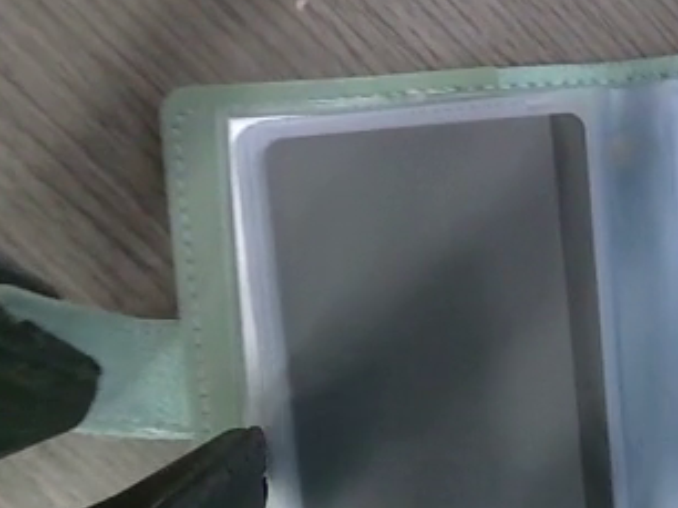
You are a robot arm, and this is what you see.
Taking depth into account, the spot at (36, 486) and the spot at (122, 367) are three centimetres apart.
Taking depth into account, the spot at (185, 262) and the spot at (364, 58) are five centimetres apart.
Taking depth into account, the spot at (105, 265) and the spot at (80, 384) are three centimetres apart.
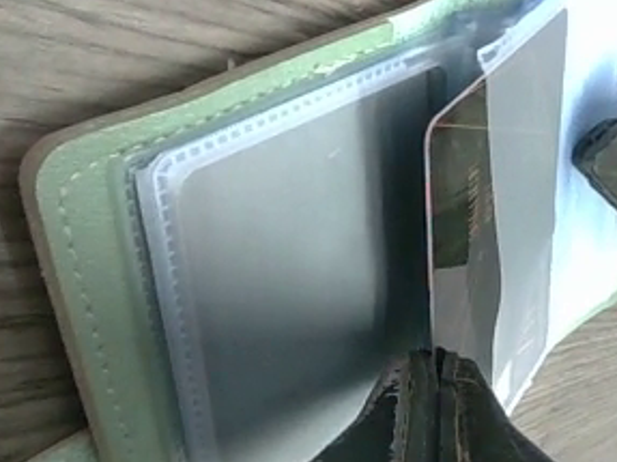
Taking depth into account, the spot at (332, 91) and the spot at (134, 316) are four centimetres apart.
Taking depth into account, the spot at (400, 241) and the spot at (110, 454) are six centimetres apart.
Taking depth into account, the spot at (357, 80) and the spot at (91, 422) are six centimetres apart.
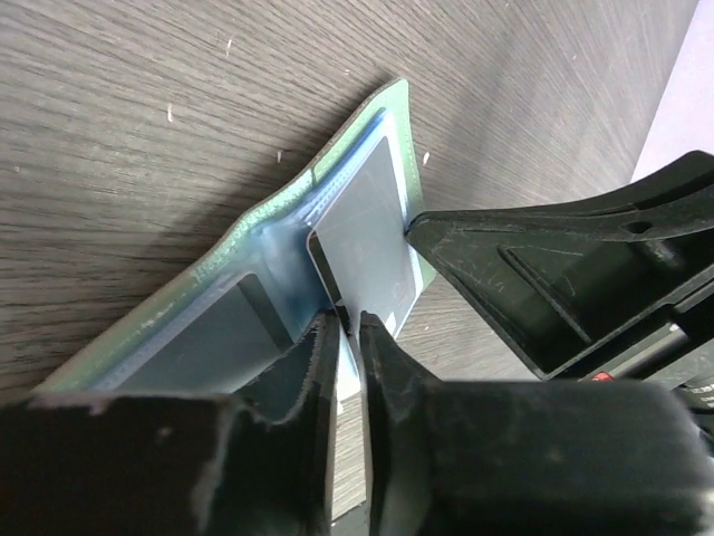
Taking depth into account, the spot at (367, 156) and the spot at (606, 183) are forty-two centimetres apart.
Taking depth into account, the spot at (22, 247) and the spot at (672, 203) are nineteen centimetres apart.
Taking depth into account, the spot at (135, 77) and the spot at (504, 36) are eighteen centimetres apart.
